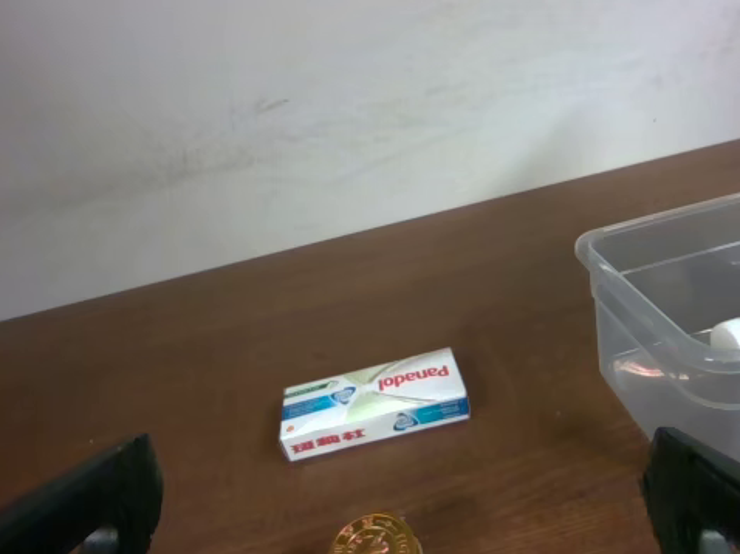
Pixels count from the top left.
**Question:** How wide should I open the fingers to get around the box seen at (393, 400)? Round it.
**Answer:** 5 cm

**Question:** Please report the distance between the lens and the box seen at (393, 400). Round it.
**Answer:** 33 cm

